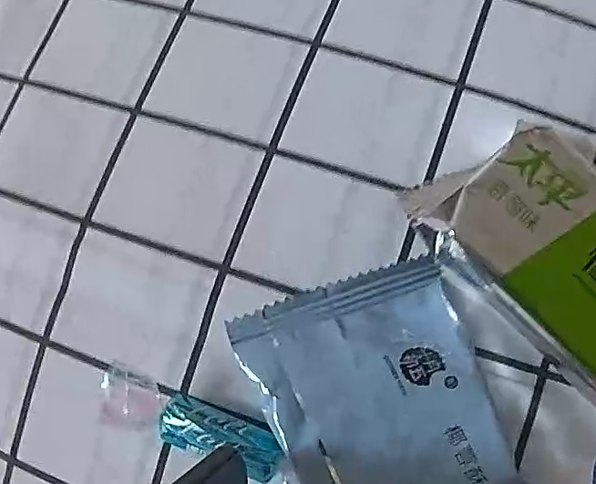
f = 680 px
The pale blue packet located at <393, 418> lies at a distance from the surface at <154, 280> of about 80 mm.
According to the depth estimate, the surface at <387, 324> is 174 mm from the camera.
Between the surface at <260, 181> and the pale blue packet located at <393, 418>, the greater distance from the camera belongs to the surface at <260, 181>.
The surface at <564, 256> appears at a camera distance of 164 mm.
